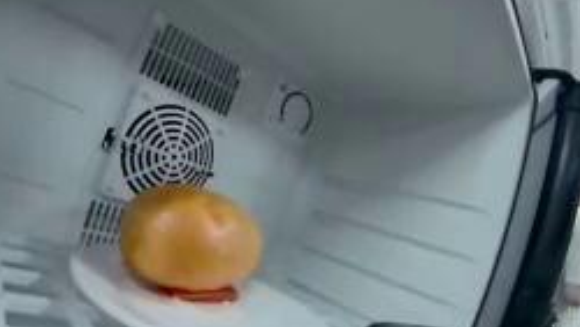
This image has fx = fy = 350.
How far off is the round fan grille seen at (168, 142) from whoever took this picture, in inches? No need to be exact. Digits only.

11

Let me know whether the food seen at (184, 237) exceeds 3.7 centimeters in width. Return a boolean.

True

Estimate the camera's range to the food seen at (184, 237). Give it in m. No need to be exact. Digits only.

0.17

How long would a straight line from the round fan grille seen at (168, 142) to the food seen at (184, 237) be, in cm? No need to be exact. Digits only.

12

